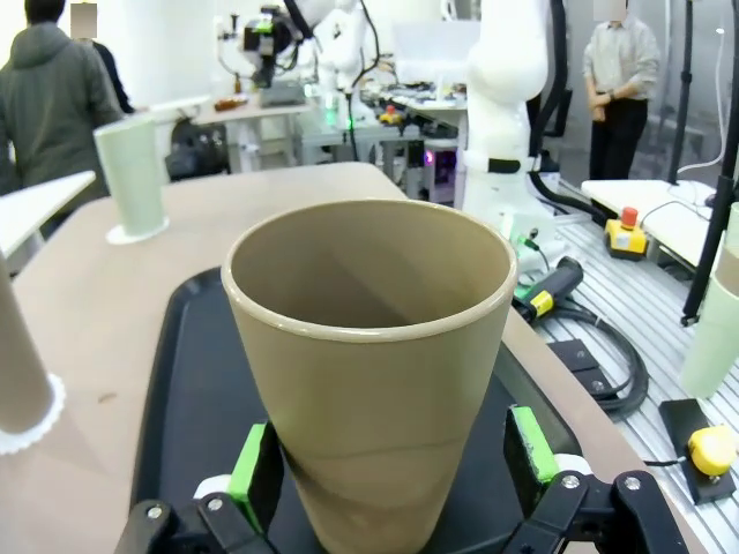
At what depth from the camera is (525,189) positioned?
683mm

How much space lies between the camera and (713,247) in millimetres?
391

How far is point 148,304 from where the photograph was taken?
0.387 m

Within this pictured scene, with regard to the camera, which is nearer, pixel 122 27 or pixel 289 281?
pixel 289 281

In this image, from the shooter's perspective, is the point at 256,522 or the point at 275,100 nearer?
the point at 256,522

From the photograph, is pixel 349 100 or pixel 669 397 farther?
pixel 349 100

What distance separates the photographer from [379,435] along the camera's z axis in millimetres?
105

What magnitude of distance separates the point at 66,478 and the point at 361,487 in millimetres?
225

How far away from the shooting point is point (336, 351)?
0.090m

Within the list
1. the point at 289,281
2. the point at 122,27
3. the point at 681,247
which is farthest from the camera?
the point at 122,27

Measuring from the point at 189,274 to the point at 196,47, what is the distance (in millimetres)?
4221

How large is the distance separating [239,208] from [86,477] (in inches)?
18.49

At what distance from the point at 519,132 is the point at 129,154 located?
0.578m

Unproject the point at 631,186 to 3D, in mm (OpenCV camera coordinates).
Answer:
(688, -257, 941)

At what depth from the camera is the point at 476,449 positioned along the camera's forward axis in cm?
23.7

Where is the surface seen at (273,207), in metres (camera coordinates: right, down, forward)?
(-0.146, -0.114, 0.609)

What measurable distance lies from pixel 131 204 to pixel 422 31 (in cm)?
189.0

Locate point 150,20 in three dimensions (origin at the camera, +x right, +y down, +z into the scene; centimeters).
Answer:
(-206.1, -247.0, 298.8)

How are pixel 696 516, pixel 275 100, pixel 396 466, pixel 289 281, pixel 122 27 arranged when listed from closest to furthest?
pixel 396 466
pixel 289 281
pixel 696 516
pixel 275 100
pixel 122 27

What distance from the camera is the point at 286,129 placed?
2.037m

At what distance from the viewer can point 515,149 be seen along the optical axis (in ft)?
2.075

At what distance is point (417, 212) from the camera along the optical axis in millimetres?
151

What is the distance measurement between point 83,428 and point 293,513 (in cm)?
17.4
